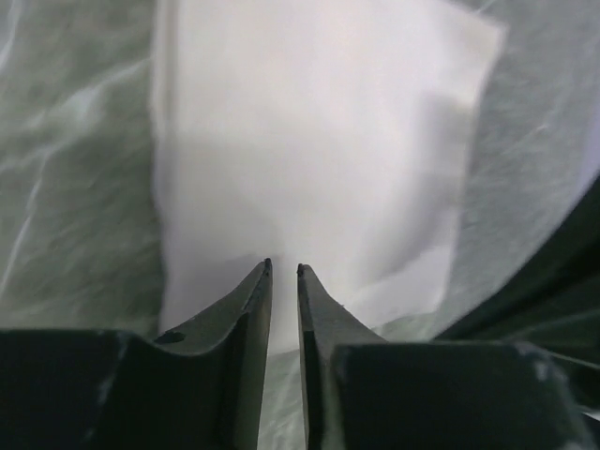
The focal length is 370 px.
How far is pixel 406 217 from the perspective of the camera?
301 mm

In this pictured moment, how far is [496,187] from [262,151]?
1.033 ft

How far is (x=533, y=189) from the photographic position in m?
0.481

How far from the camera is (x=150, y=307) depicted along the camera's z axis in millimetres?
176

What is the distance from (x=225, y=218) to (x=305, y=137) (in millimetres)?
68

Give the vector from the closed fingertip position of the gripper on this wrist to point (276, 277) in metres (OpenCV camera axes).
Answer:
(-0.008, 0.013, 0.074)

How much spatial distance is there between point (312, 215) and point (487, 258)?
29.3cm

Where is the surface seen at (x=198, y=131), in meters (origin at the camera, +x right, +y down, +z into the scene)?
(-0.048, -0.045, 0.173)

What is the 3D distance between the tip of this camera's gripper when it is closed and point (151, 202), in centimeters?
7.0

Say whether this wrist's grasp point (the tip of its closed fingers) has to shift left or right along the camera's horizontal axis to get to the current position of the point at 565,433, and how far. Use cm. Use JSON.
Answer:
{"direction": "right", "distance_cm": 2.7}

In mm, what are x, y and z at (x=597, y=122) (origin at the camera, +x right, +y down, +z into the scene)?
(493, -173, 598)

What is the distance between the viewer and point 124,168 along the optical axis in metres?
0.156

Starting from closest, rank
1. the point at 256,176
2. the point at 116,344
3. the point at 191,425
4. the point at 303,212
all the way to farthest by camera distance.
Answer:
1. the point at 116,344
2. the point at 191,425
3. the point at 256,176
4. the point at 303,212

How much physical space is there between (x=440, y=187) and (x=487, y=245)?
5.66 inches

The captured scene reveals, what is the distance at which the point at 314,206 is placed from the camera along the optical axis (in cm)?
23.2

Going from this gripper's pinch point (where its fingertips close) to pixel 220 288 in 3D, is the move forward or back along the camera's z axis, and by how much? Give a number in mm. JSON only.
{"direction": "forward", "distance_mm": 50}

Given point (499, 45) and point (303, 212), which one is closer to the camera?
point (303, 212)

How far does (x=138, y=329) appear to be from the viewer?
0.572 feet

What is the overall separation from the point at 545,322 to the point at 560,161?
492mm

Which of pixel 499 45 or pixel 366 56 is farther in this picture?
pixel 499 45

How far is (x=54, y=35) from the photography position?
0.432 feet

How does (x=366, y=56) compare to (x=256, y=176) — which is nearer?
(x=256, y=176)

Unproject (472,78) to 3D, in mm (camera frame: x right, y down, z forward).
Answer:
(155, -133, 324)

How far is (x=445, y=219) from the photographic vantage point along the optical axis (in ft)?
1.127

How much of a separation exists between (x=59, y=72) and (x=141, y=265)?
8.4 cm

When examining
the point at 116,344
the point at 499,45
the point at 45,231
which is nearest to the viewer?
the point at 116,344

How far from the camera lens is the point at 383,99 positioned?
253 mm
